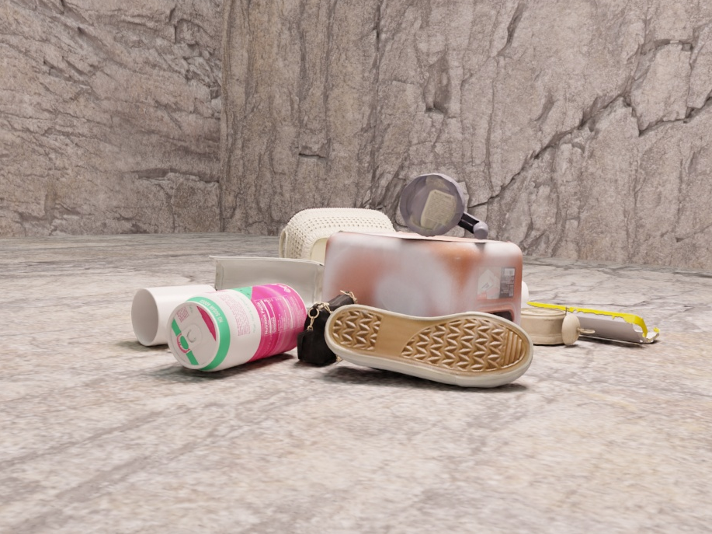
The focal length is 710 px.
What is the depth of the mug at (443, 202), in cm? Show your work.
Opposite edges: (404, 224), (487, 224)
True size ≈ 10.8 cm
Size in pixels = 487 - 404 = 83 px
Distance from the camera = focal length * true size / size in pixels = 710 * 10.8 / 83 = 92.4 cm
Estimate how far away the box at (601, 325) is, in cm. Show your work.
Opposite edges: (529, 306), (644, 321)
True size ≈ 18.6 cm
Size in pixels = sqrt((644 - 529)^2 + (321 - 306)^2) = 116 px
Distance from the camera = focal length * true size / size in pixels = 710 * 18.6 / 116 = 113.8 cm
